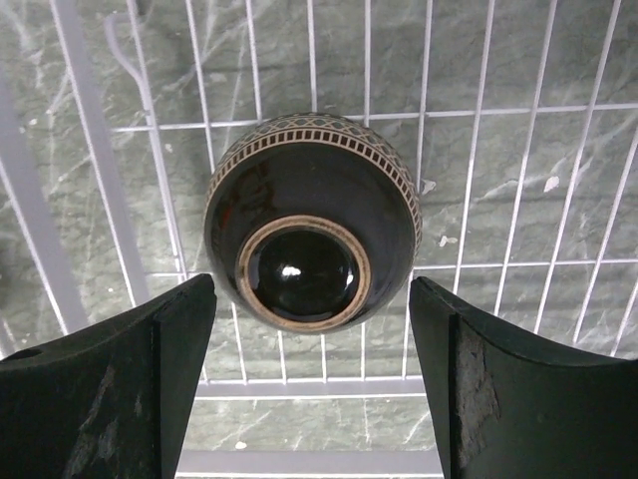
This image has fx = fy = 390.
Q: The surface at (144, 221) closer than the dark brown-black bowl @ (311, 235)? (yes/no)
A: No.
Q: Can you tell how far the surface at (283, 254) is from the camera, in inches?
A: I'd estimate 6.1 inches.
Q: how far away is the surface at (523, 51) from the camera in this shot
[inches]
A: Somewhere near 8.5 inches.
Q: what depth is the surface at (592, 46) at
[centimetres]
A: About 21.3 centimetres from the camera.
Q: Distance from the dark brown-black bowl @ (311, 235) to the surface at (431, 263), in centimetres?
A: Roughly 14.6 centimetres.
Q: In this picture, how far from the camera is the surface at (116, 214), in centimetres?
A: Depth: 20.5 centimetres.
